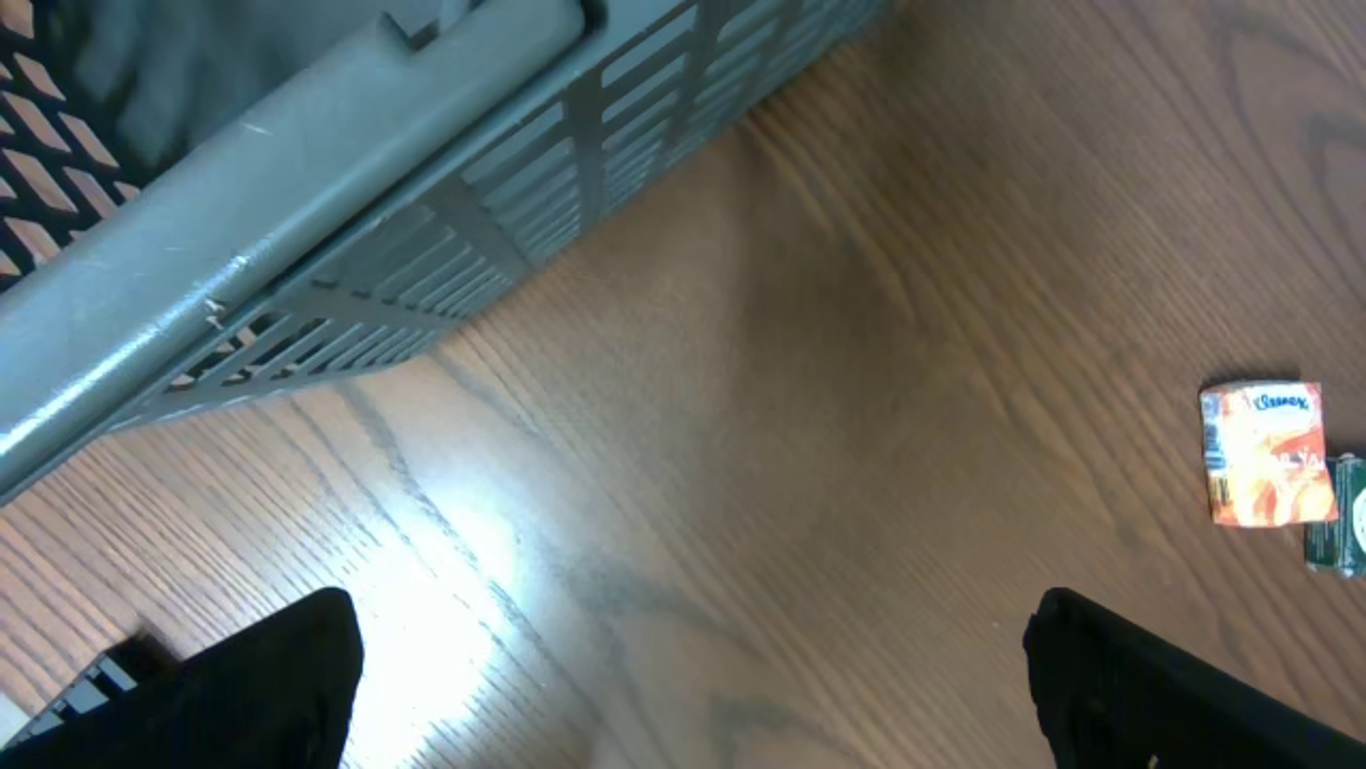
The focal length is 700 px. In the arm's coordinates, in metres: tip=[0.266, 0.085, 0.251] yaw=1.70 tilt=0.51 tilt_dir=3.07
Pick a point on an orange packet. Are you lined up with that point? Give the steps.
Orange packet: pixel (1264, 415)
Spot straight below the gripper: (628, 474)
Error right in the picture ≈ 0.327 m
Error up in the picture ≈ 0.032 m
Picture right, in the arm's axes = (cos(yaw), sin(yaw)) = (cos(1.70), sin(1.70)) = (-0.129, 0.992)
Picture up, in the arm's axes = (-sin(yaw), cos(yaw)) = (-0.992, -0.129)
Move = error right * picture right + error up * picture up = 0.327 * (-0.129, 0.992) + 0.032 * (-0.992, -0.129) = (-0.074, 0.320) m
Goal = tip + move = (0.266, 0.085) + (-0.074, 0.320) = (0.192, 0.405) m
Length of the move = sqrt((-0.074)^2 + 0.320^2) = 0.328 m
Lined up (within 0.02 m)? 0.328 >= 0.02, so no
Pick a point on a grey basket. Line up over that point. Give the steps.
Grey basket: pixel (391, 191)
Spot straight below the gripper: (628, 474)
Error right in the picture ≈ -0.049 m
Error up in the picture ≈ 0.070 m
Picture right, in the arm's axes = (cos(yaw), sin(yaw)) = (cos(1.70), sin(1.70)) = (-0.129, 0.992)
Picture up, in the arm's axes = (-sin(yaw), cos(yaw)) = (-0.992, -0.129)
Move = error right * picture right + error up * picture up = -0.049 * (-0.129, 0.992) + 0.070 * (-0.992, -0.129) = (-0.063, -0.058) m
Goal = tip + move = (0.266, 0.085) + (-0.063, -0.058) = (0.203, 0.027) m
Length of the move = sqrt((-0.063)^2 + (-0.058)^2) = 0.086 m
Lined up already (within 0.02 m)? 0.086 >= 0.02, so no
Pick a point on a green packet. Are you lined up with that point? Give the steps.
Green packet: pixel (1335, 541)
Spot straight below the gripper: (628, 474)
Error right in the picture ≈ 0.380 m
Error up in the picture ≈ -0.035 m
Picture right, in the arm's axes = (cos(yaw), sin(yaw)) = (cos(1.70), sin(1.70)) = (-0.129, 0.992)
Picture up, in the arm's axes = (-sin(yaw), cos(yaw)) = (-0.992, -0.129)
Move = error right * picture right + error up * picture up = 0.380 * (-0.129, 0.992) + (-0.035) * (-0.992, -0.129) = (-0.014, 0.381) m
Goal = tip + move = (0.266, 0.085) + (-0.014, 0.381) = (0.252, 0.466) m
Length of the move = sqrt((-0.014)^2 + 0.381^2) = 0.381 m
Lined up (within 0.02 m)? 0.381 >= 0.02, so no
